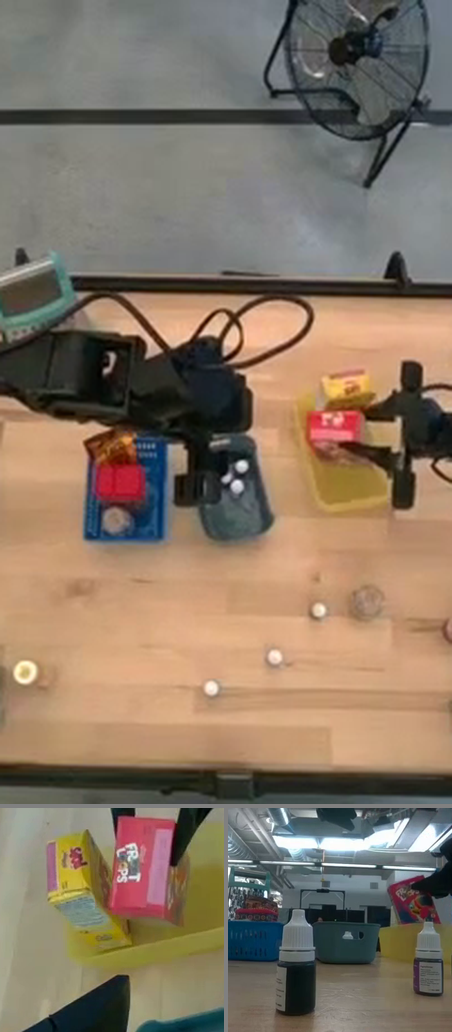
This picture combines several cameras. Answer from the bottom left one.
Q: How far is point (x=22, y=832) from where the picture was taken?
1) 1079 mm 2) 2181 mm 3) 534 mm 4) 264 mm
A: 3
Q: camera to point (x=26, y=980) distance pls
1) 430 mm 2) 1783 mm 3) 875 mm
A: 1
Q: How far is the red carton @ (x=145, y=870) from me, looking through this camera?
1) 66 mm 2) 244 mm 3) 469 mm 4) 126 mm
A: 2
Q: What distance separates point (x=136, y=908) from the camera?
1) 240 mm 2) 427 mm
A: 1
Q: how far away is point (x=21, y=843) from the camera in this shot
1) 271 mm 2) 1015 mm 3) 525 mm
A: 3
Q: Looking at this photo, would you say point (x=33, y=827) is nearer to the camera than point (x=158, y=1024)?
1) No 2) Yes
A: 1
